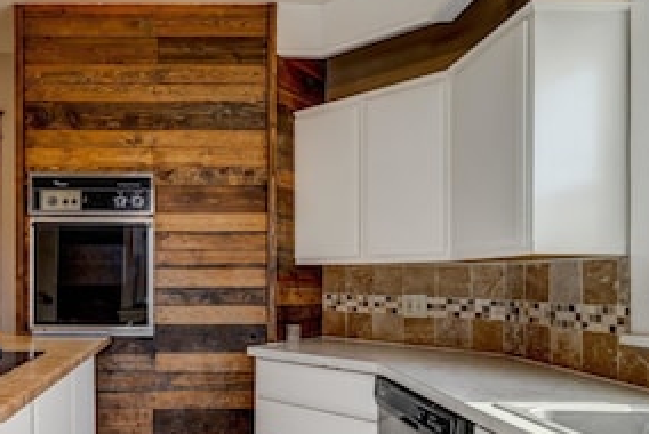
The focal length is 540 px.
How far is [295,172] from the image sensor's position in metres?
2.92

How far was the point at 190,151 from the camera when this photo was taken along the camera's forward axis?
2689 millimetres

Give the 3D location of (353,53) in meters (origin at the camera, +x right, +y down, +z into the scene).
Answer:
(0.09, -0.86, 3.15)

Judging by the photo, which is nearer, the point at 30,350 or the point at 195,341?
the point at 30,350

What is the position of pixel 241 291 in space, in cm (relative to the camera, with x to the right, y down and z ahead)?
(-45, 38, 271)

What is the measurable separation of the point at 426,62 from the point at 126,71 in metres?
1.47

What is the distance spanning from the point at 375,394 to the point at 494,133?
1.05m

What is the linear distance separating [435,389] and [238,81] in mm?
1778

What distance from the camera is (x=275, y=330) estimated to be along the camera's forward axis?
8.99 feet

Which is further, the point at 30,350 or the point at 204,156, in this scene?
the point at 204,156

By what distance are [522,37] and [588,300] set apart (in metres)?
0.94

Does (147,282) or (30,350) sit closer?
(30,350)

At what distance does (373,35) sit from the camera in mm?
2887

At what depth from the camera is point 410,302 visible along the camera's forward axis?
288 centimetres

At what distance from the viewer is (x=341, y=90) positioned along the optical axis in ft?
10.4

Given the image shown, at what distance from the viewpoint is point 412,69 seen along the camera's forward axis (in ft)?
9.84

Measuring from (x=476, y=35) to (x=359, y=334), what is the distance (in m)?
1.50

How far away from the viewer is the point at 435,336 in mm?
2795

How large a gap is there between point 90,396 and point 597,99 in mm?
2263

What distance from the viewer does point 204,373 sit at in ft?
8.56

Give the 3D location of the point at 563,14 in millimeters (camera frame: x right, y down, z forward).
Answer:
(701, -633, 2111)
